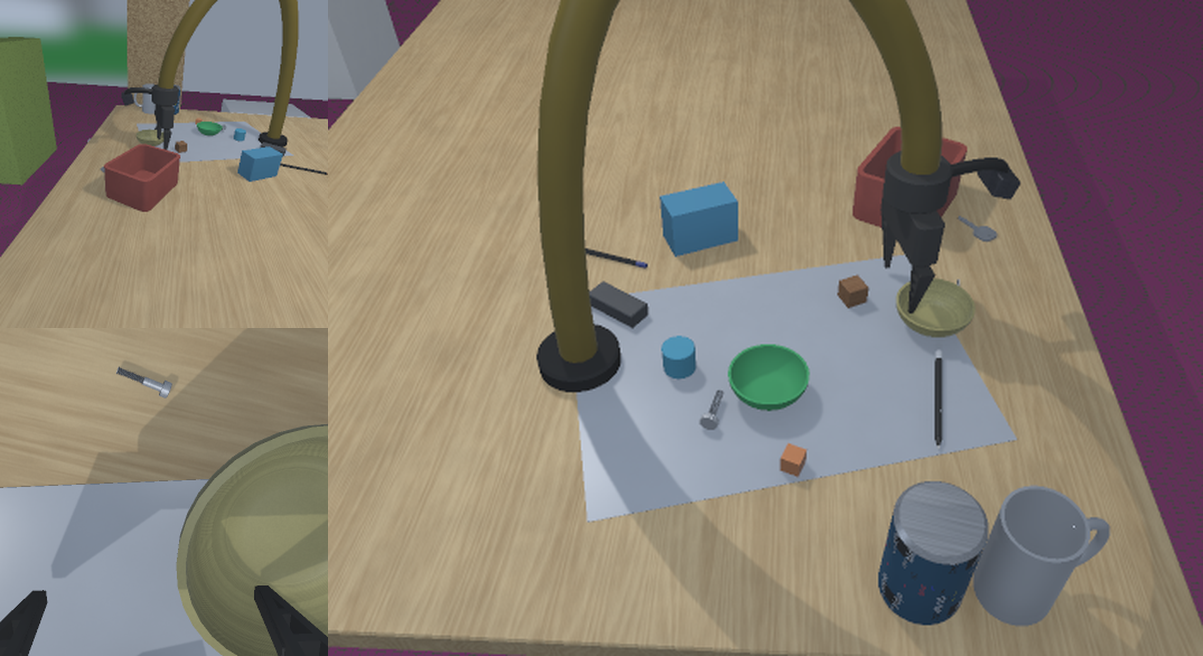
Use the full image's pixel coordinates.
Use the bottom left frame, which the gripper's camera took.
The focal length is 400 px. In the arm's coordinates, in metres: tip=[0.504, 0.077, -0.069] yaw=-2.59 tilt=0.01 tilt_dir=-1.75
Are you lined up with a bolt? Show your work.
Bolt: at (148, 382)
Where the gripper would land: (149, 579)
Gap right in the picture ≈ 0.001 m
Gap up in the picture ≈ 0.080 m
Picture right, in the arm's axes = (cos(yaw), sin(yaw)) = (cos(-2.59), sin(-2.59)) = (-0.852, -0.524)
Picture up, in the arm's axes = (-sin(yaw), cos(yaw)) = (0.524, -0.852)
Move = gap right × picture right + gap up × picture up = 0.001 × (-0.852, -0.524) + 0.080 × (0.524, -0.852) = (0.041, -0.069) m
Goal = tip + move = (0.504, 0.077) + (0.041, -0.069) = (0.545, 0.008) m
Distance to move = √(0.041² + (-0.069)²) = 0.080 m
Lined up (within 0.02 m)? 0.080 ≥ 0.02, so no
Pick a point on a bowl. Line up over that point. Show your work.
Bowl: at (311, 543)
Where the gripper would land: (149, 579)
Gap right in the picture ≈ 0.063 m
Gap up in the picture ≈ 0.016 m
Picture right, in the arm's axes = (cos(yaw), sin(yaw)) = (cos(-2.59), sin(-2.59)) = (-0.852, -0.524)
Picture up, in the arm's axes = (-sin(yaw), cos(yaw)) = (0.524, -0.852)
Move = gap right × picture right + gap up × picture up = 0.063 × (-0.852, -0.524) + 0.016 × (0.524, -0.852) = (-0.045, -0.047) m
Goal = tip + move = (0.504, 0.077) + (-0.045, -0.047) = (0.459, 0.030) m
Distance to move = √((-0.045)² + (-0.047)²) = 0.065 m
Lined up before moving (within 0.02 m)? 0.065 ≥ 0.02, so no
